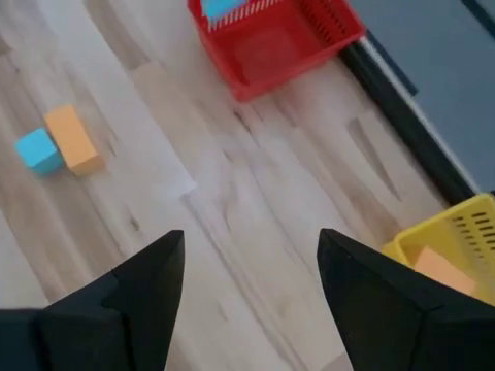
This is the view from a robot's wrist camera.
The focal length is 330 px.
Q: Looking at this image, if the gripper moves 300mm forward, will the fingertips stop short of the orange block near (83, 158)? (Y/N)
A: N.
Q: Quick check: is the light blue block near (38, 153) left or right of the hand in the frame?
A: Left.
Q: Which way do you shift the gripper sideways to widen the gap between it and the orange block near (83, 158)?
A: Right.
